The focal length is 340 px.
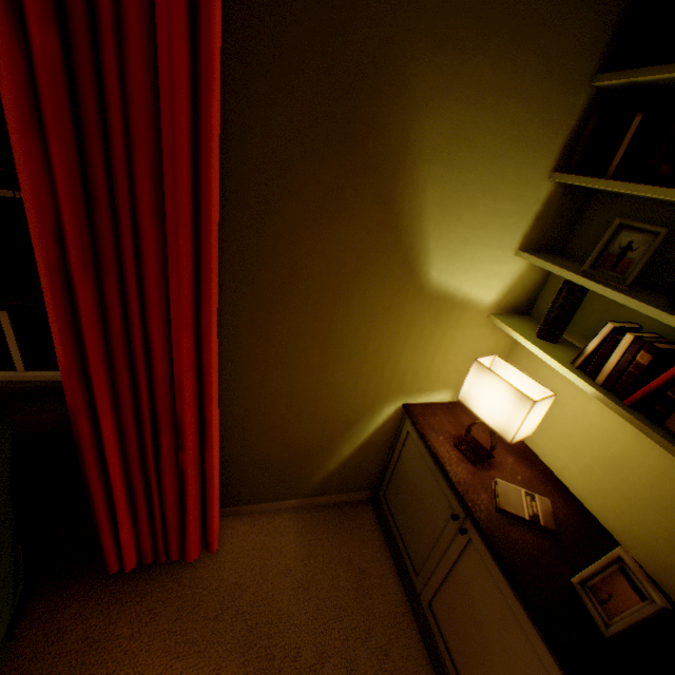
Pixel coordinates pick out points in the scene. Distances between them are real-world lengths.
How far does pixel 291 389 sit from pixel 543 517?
110 centimetres

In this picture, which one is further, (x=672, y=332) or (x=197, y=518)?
(x=197, y=518)

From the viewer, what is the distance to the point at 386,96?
103 centimetres

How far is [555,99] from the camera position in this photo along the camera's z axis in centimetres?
116

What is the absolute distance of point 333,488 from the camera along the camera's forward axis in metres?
1.98

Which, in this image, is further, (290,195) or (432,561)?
(432,561)

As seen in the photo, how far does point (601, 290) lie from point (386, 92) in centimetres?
93

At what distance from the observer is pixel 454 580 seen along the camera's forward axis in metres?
1.37

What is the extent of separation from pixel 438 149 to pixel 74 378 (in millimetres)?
1366

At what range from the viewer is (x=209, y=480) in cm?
136

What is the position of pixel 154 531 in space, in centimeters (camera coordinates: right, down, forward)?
(-81, 85, 149)

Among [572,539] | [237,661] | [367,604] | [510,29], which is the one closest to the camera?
[510,29]

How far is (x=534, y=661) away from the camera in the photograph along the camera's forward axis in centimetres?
102

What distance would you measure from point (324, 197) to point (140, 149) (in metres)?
0.54

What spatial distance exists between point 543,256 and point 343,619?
1.84 metres

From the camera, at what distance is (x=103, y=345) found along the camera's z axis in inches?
39.7

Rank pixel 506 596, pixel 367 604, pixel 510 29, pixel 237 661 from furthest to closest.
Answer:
pixel 367 604, pixel 237 661, pixel 506 596, pixel 510 29

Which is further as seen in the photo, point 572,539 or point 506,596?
point 572,539

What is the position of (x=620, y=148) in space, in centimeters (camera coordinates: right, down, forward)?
(93, -62, 111)

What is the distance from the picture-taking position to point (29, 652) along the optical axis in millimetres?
1274

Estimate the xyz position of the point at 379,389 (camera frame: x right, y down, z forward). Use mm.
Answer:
(205, 257, 1658)

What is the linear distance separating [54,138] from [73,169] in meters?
0.06

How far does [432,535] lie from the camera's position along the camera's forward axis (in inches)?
59.7
